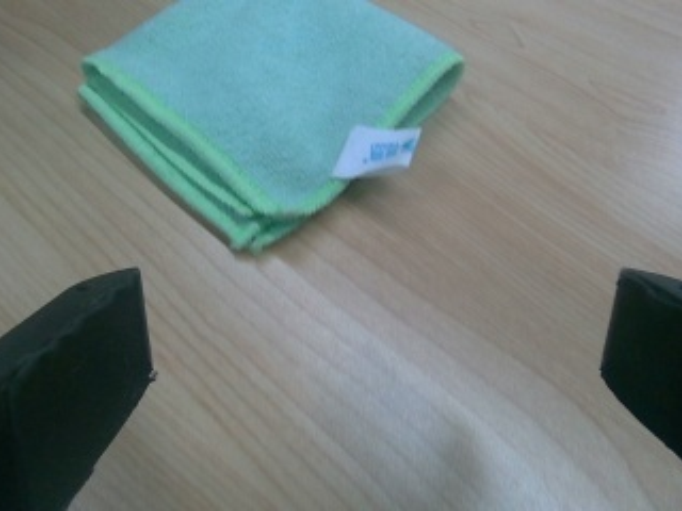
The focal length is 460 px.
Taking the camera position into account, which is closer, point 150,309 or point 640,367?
point 640,367

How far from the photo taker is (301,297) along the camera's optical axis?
166 millimetres

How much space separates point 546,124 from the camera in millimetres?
212

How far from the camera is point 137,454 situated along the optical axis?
139 millimetres

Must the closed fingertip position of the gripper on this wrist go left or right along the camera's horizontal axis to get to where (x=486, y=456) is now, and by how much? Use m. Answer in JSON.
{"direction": "right", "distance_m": 0.037}

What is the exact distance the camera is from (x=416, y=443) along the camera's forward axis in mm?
143

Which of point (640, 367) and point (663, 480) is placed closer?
point (640, 367)

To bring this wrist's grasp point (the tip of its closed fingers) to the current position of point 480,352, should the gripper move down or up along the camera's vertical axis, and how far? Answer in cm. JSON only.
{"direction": "down", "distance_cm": 2.6}

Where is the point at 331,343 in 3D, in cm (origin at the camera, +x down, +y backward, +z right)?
(3.0, -15.8, -0.3)

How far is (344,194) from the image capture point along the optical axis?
19.0 centimetres

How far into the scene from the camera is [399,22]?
20.7 cm

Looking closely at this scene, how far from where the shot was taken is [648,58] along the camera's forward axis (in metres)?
0.24

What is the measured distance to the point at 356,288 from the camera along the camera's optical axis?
0.553ft

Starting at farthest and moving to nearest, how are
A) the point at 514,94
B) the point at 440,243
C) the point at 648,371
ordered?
the point at 514,94 > the point at 440,243 > the point at 648,371

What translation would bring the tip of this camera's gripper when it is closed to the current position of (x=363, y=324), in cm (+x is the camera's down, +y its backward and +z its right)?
(1.8, -4.9, 0.1)

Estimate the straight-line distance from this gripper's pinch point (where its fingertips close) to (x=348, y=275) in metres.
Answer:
0.06

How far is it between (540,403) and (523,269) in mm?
49

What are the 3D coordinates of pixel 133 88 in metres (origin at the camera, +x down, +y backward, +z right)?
(-0.070, -0.192, -0.087)

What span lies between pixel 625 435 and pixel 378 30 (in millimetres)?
182

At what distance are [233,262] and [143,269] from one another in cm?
3.3

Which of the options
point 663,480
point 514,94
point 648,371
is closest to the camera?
point 648,371

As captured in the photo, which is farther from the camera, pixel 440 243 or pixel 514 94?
pixel 514 94

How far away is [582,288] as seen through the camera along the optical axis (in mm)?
171

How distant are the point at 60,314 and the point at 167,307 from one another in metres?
0.10

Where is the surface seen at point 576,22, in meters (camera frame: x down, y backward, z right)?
(-0.127, -0.251, 0.128)

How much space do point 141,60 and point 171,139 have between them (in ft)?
0.15

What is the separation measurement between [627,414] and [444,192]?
0.10 m
